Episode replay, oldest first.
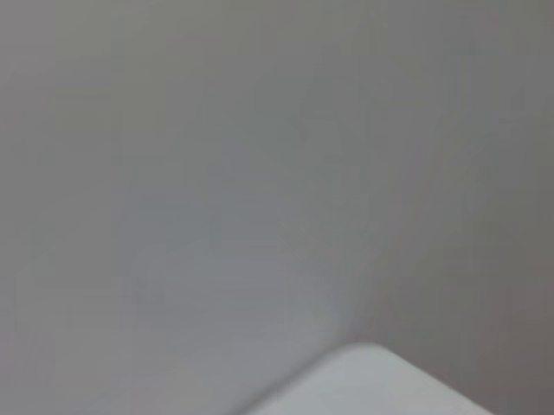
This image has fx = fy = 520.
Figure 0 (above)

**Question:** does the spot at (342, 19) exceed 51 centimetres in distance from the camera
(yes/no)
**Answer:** no

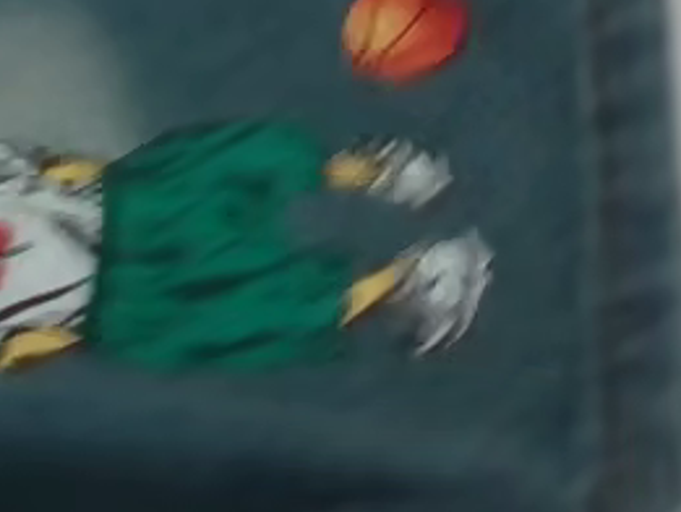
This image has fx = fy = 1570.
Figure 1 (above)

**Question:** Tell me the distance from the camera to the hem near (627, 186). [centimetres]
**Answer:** 32.2 centimetres

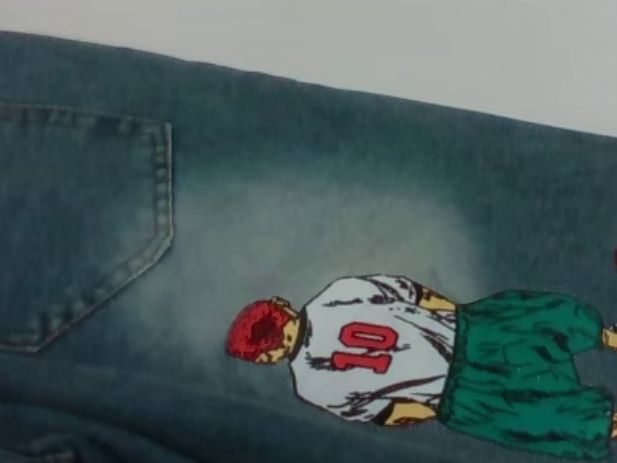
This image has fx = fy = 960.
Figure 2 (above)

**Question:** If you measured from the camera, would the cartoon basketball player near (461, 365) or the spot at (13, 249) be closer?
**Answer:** the cartoon basketball player near (461, 365)

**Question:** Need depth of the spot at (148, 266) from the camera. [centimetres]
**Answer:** 38.3 centimetres

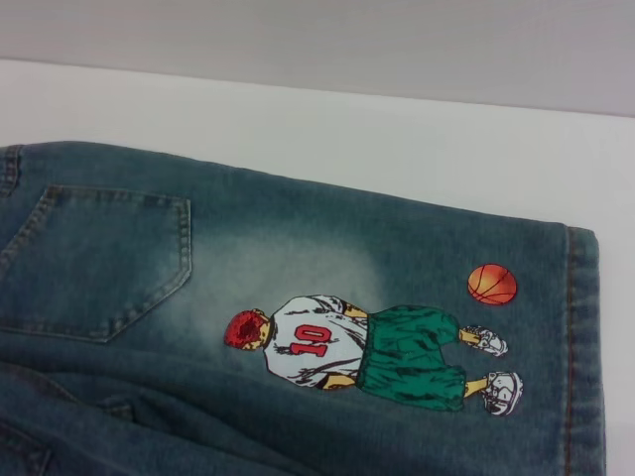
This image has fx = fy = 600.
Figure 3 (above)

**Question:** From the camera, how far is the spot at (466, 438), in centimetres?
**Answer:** 29.6 centimetres

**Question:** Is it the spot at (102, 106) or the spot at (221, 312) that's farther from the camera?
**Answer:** the spot at (102, 106)

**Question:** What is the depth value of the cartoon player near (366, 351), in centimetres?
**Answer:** 33.6 centimetres

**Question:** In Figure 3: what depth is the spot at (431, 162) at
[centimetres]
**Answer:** 42.4 centimetres

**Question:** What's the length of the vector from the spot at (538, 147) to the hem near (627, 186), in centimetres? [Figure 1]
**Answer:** 2.0 centimetres

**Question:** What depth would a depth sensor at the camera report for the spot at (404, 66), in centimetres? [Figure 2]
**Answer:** 42.8 centimetres

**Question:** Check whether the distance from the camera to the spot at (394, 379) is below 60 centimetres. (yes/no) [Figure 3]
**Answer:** yes

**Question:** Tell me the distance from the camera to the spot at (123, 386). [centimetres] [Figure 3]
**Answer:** 32.6 centimetres

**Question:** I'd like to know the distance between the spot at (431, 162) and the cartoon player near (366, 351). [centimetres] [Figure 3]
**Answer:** 15.5 centimetres

